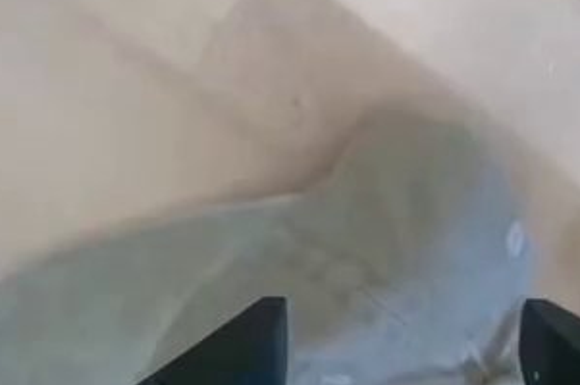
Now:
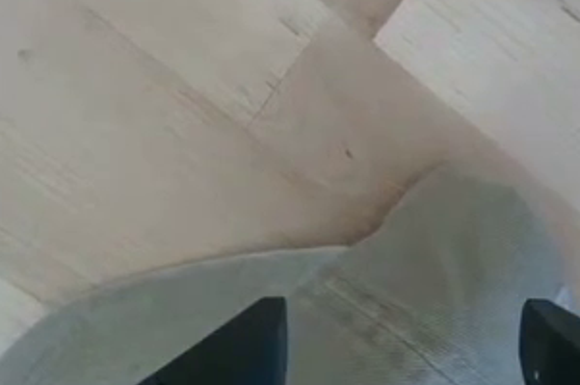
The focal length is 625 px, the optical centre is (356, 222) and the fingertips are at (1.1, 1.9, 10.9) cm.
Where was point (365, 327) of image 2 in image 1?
[313, 272]
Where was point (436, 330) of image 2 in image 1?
[387, 271]
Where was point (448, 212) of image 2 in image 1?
[402, 158]
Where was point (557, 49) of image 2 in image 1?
out of view
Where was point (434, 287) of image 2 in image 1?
[385, 231]
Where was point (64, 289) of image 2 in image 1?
[8, 254]
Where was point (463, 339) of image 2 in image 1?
[415, 280]
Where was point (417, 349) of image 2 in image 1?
[368, 292]
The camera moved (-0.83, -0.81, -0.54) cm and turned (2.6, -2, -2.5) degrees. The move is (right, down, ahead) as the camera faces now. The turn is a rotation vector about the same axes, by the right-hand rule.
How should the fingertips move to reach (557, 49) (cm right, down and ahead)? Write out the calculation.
Same point in image 1: out of view, so can't triangulate
Depth by eye ≈ 20.1 cm
Right of the camera = (x − centre x) × depth ÷ focal length = (557 − 356) × 20.1 ÷ 625 = 6.5 cm
Down from the camera = (y − centre y) × depth ÷ focal length = (49 − 222) × 20.1 ÷ 625 = -5.6 cm
Offset = (right, down, depth) − fingertips = (6.5, -5.6, 20.1) − (1.1, 1.9, 10.9) = (5.4, -7.5, 9.2) cm
Would closing now pinch that exact spot? no
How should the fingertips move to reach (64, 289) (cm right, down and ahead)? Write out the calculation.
Same point in image 1: (8, 254)
Lens distortion: small
Without the rotation = (8, 254) rotated by (-2.6, 2, 2.5) degrees = (33, 267)
Disparity in x = 33 − 64 = -31 px
Pixels from centre = 33 − 356 = -323 px
Depth = (focal length × move right − pixels from centre × move ahead) ÷ disparity = (625 × (-0.83) − (-323) × (-0.54)) ÷ (-31) = (-518.75 − 174.42) ÷ (-31) = -693.17 ÷ (-31) = 22.4 cm
Right of the camera = (x − centre x) × depth ÷ focal length = (64 − 356) × 22.4 ÷ 625 = -10.5 cm
Down from the camera = (y − centre y) × depth ÷ focal length = (289 − 222) × 22.4 ÷ 625 = 2.4 cm
Offset = (right, down, depth) − fingertips = (-10.5, 2.4, 22.4) − (1.1, 1.9, 10.9) = (-11.6, 0.5, 11.5) cm
Would closing now pinch that exact spot? no
